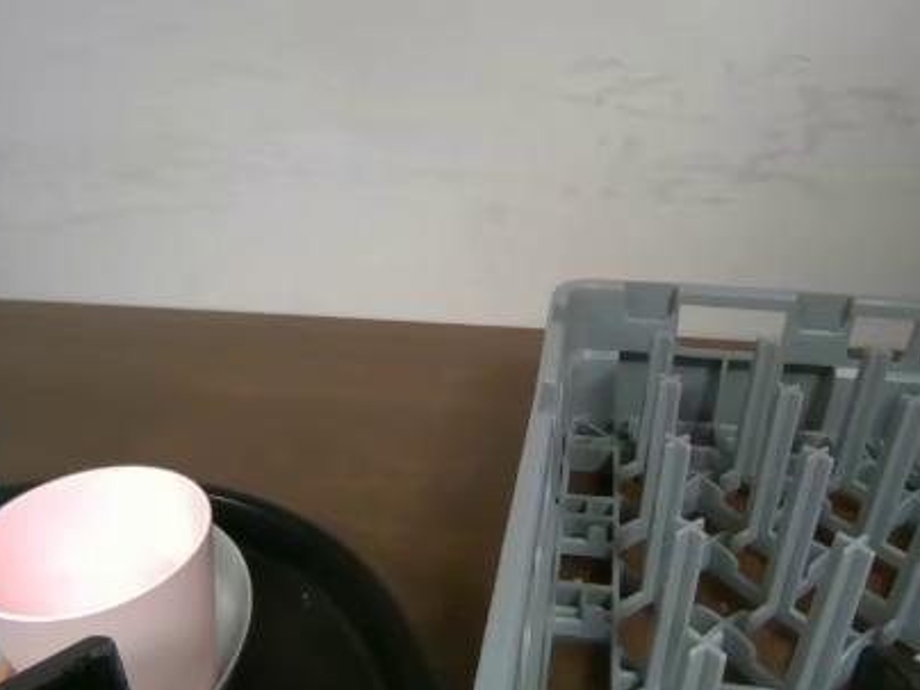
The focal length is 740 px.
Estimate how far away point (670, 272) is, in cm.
58.7
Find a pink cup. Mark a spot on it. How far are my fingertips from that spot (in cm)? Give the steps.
Where the fingertips would meet: pixel (474, 680), depth ≈ 9.5 cm
Pink cup: pixel (85, 561), depth ≈ 27.5 cm
Forward = object depth - fingertip depth = 27.5 - 9.5 = 18.0 cm
Right of the fingertips ≈ -14.6 cm
Down from the fingertips ≈ 2.2 cm
Distance = √(forward² + right² + down²) = √(18.0² + (-14.6)² + 2.2²) = 23.3 cm
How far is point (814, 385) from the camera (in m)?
0.432
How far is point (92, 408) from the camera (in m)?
0.507
